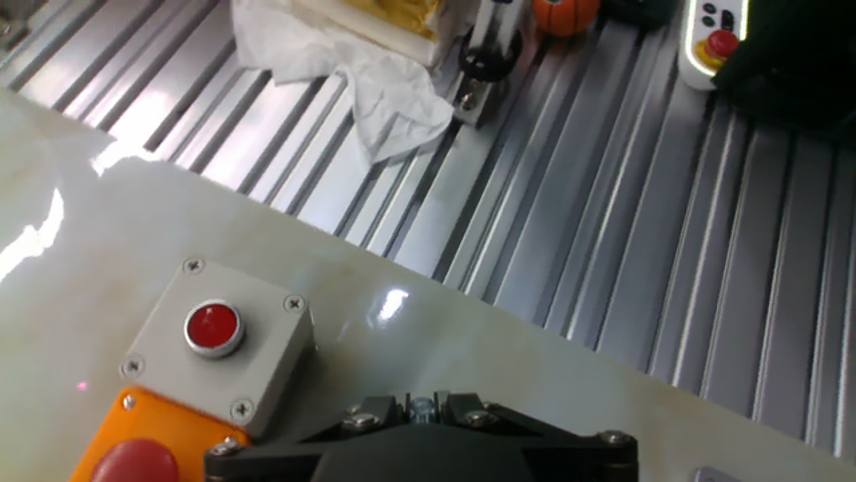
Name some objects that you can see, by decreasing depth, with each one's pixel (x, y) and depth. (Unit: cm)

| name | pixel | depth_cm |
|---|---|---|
| white emergency stop remote | [712, 30] | 54.0 |
| black fabric | [795, 67] | 50.8 |
| metal clamp | [470, 99] | 49.8 |
| white cloth | [397, 109] | 49.1 |
| orange emergency stop box | [143, 435] | 30.8 |
| gray button box | [242, 388] | 30.6 |

